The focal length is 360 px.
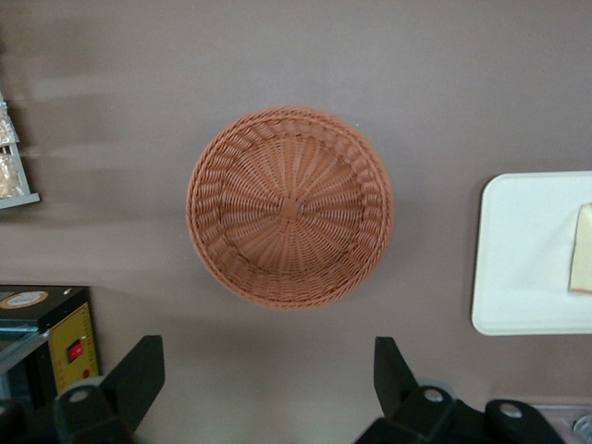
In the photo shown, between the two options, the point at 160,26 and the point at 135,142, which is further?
the point at 135,142

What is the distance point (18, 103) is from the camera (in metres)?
0.536

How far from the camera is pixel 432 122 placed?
1.716 ft

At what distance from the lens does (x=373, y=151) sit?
1.570 ft

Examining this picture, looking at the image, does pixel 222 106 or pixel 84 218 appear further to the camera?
pixel 84 218

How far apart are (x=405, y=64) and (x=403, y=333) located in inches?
16.68

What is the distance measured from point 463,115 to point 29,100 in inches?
25.40

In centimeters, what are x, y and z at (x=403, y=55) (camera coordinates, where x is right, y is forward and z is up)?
(14.8, 50.3, 24.1)

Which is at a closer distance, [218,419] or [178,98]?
[178,98]

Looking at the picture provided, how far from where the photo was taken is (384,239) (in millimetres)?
510

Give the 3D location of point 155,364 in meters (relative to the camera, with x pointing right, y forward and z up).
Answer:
(-0.057, 0.143, -0.055)

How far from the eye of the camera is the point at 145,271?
595mm

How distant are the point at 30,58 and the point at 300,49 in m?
0.393

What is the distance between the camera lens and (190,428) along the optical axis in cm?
66.7

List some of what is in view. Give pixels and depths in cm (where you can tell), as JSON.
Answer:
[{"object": "basket", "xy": [290, 205], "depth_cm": 54.4}, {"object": "sandwich", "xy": [581, 250]}]

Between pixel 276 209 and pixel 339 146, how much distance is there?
0.132 m

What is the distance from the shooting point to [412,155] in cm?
53.5

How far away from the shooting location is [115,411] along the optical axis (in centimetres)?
11.0
